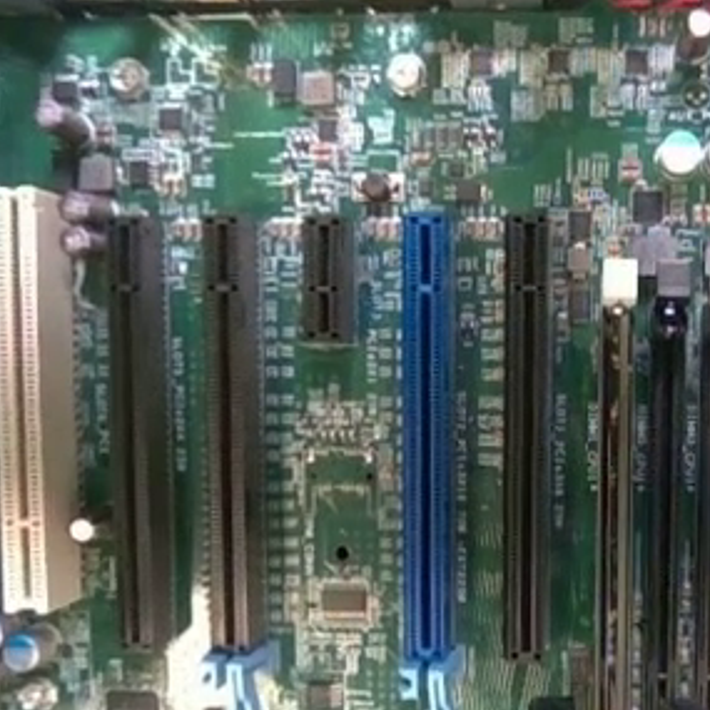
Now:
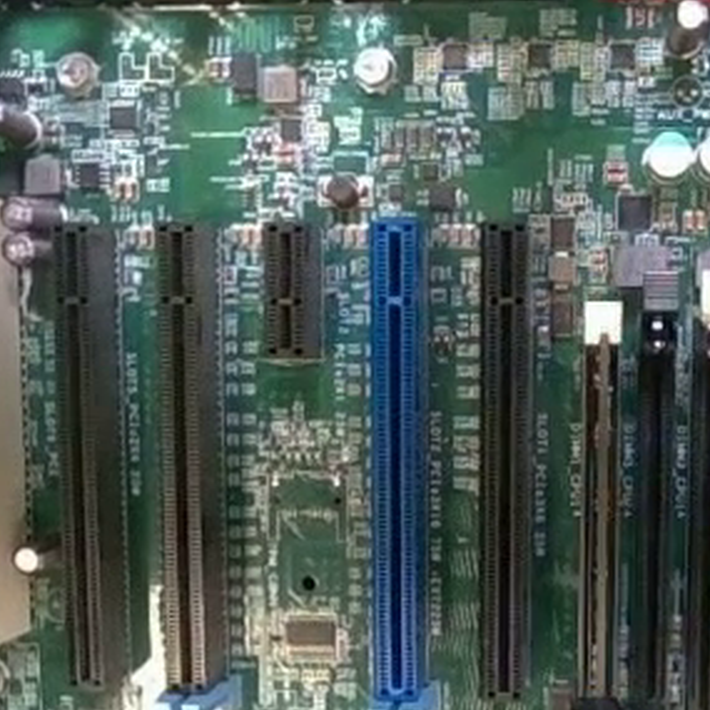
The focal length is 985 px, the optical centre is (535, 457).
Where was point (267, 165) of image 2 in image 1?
[306, 163]
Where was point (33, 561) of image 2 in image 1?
[87, 532]
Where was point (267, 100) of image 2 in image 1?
[306, 103]
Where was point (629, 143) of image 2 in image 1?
[642, 142]
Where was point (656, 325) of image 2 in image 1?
[668, 310]
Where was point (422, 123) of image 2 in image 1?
[449, 124]
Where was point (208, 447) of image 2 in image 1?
[249, 425]
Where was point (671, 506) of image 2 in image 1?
[681, 481]
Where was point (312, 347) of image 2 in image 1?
[346, 332]
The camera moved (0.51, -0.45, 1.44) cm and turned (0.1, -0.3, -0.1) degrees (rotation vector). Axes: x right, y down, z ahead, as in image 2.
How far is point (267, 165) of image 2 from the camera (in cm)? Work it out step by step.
Match in image 1: (306, 163)
Lens distortion: small
With the camera's turn undone = (306, 163) rotated by (-0.1, 0.3, 0.1) degrees = (312, 165)
Parallax in x = 312 - 267 = 45 px
Pixels from centre = 312 - 535 = -223 px
Depth = (focal length · move right - pixels from centre · move ahead) / parallax = (985 · 0.51 - (-223) · 1.44) / 45 = (502.35 - (-321.12)) / 45 = 823.47 / 45 = 18.3 cm
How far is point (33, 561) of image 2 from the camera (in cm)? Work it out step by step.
Match in image 1: (87, 532)
Lens distortion: small
With the camera's turn undone = (87, 532) rotated by (-0.1, 0.3, 0.1) degrees = (93, 533)
Parallax in x = 93 - 33 = 60 px
Pixels from centre = 93 - 535 = -442 px
Depth = (focal length · move right - pixels from centre · move ahead) / parallax = (985 · 0.51 - (-442) · 1.44) / 60 = (502.35 - (-636.48)) / 60 = 1138.83 / 60 = 19.0 cm
